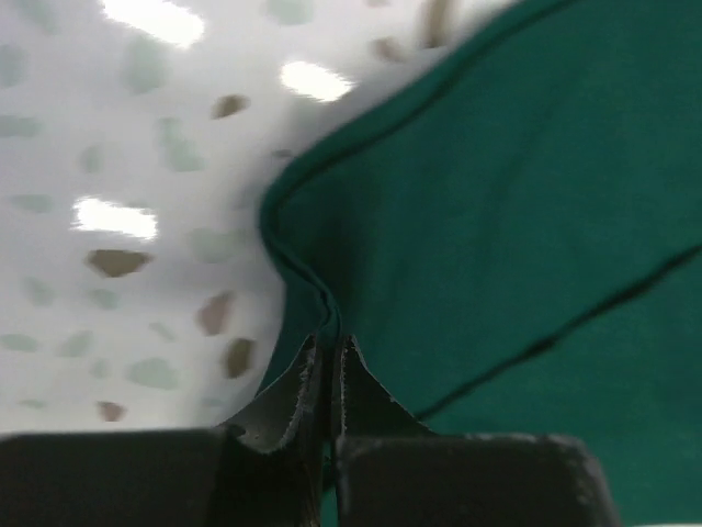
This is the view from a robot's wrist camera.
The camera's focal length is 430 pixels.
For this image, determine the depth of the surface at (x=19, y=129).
12.6 cm
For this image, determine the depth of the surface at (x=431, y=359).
20.3 cm
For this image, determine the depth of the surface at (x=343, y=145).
15.6 cm
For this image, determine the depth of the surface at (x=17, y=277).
14.1 cm
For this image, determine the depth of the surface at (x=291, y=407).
8.3 cm
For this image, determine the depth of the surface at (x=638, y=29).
16.8 cm
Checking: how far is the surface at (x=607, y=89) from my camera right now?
17.5 cm
